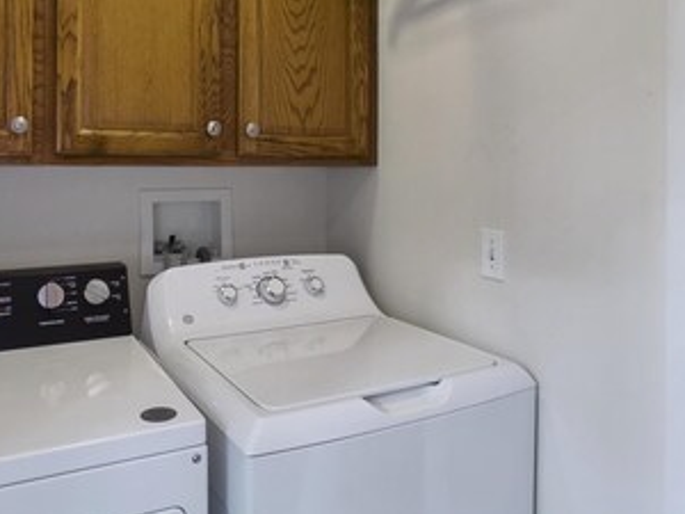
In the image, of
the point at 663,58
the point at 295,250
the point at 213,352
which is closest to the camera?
the point at 663,58

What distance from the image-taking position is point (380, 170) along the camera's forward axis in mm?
1773

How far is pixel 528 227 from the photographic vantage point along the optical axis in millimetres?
1337

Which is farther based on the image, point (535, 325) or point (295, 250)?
point (295, 250)

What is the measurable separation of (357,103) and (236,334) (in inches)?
30.3

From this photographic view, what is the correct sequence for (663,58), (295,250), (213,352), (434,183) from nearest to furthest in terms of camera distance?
(663,58) → (213,352) → (434,183) → (295,250)

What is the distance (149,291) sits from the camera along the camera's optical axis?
147cm

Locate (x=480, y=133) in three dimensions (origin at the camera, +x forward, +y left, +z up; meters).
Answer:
(1.43, -0.33, 0.31)

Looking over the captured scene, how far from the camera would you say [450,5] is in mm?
1458

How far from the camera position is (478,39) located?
140 cm

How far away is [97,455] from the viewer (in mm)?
871

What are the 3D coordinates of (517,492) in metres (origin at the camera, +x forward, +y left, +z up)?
(1.34, -0.36, -0.49)

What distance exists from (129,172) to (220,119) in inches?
15.6

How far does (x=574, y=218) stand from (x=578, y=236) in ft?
0.12

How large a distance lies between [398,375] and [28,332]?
0.87m

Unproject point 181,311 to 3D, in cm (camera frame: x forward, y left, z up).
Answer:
(144, 42, -13)

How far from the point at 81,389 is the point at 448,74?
114 cm

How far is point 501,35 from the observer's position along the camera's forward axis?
1342 millimetres

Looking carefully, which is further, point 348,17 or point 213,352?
point 348,17

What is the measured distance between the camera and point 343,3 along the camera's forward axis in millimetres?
1648

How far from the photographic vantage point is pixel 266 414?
101 centimetres

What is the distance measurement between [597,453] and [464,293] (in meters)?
0.43

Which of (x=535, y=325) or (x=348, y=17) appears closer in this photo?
(x=535, y=325)
